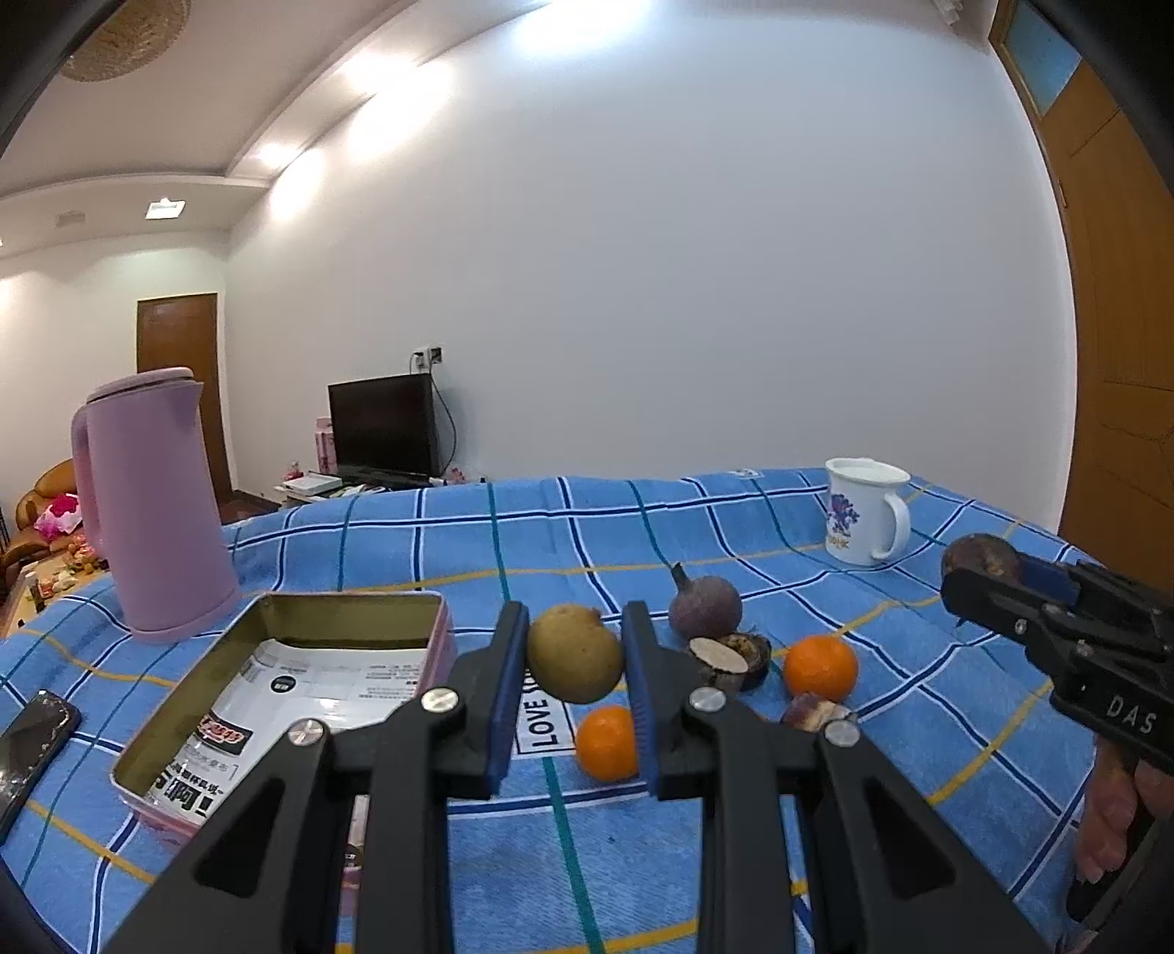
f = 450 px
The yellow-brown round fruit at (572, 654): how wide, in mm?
The yellow-brown round fruit at (572, 654): about 23mm.
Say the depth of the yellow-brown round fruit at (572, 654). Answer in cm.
The depth is 10.4cm.
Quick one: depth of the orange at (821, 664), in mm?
That's 216mm.
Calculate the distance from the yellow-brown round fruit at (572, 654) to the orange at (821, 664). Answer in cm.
Roughly 18.9cm in a straight line.
